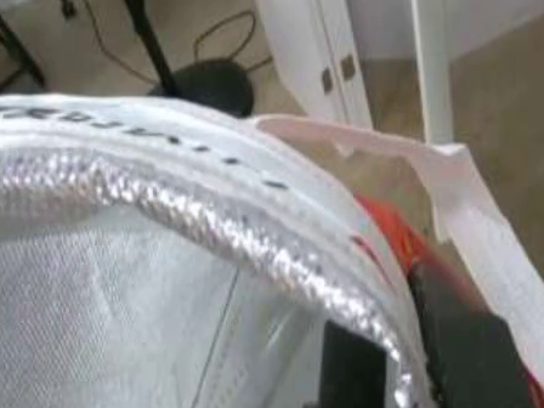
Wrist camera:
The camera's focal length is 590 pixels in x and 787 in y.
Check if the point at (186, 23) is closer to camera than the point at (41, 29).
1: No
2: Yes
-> 2
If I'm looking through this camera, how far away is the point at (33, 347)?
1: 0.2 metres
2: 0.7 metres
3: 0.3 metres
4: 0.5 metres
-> 1
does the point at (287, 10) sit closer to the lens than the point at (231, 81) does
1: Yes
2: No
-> 1
